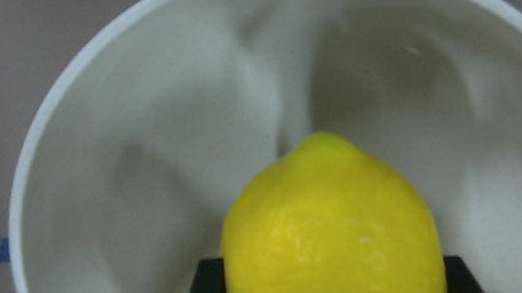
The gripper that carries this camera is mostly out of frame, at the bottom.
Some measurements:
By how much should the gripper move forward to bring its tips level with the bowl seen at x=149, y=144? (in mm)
About 28 millimetres
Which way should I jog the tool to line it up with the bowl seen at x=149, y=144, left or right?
Left
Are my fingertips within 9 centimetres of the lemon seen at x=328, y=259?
Yes
